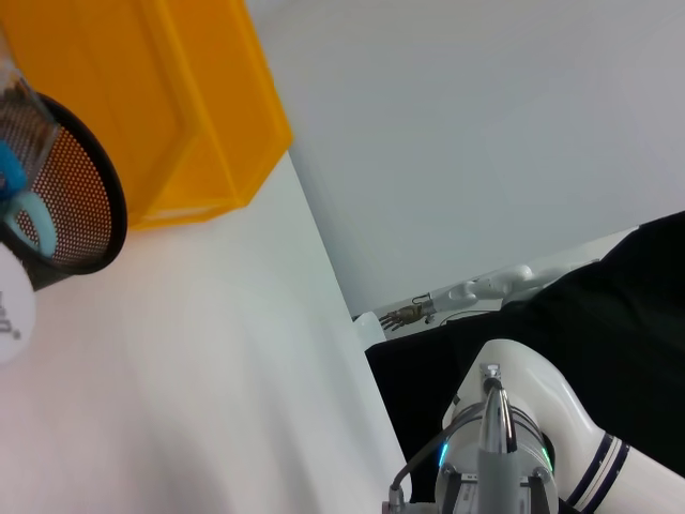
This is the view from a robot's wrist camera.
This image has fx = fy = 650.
### Pixel 185,152 is how far from the camera? I need it in cm.
38.8 cm

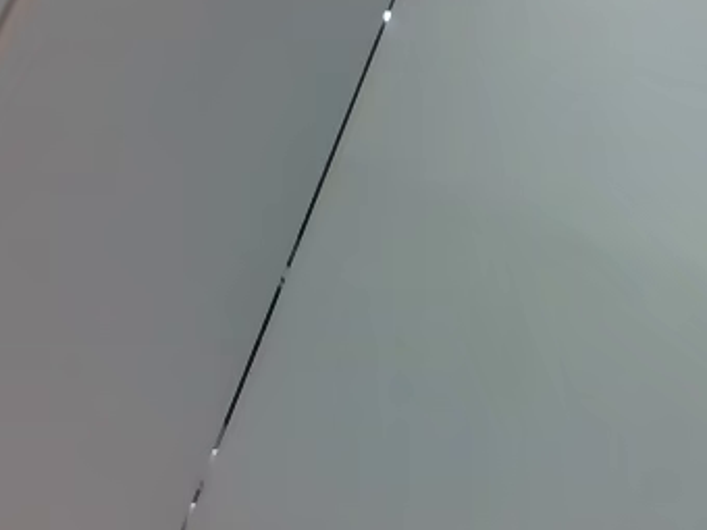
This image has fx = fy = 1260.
### Pixel 701,84 is how far from the camera? I need it in cm.
94.7 cm

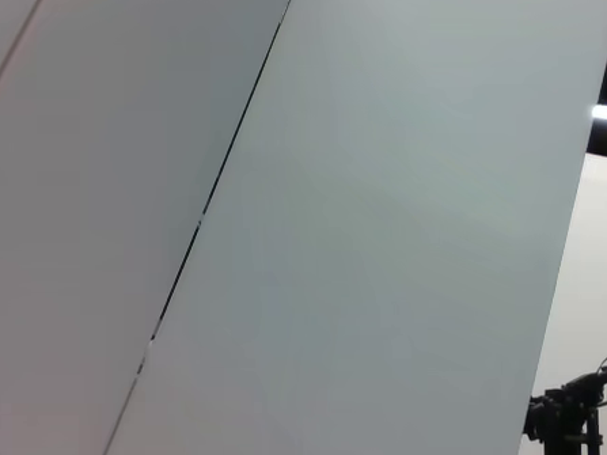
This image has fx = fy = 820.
### Pixel 532,356 is how far from the camera? I need it in cm.
86.1 cm

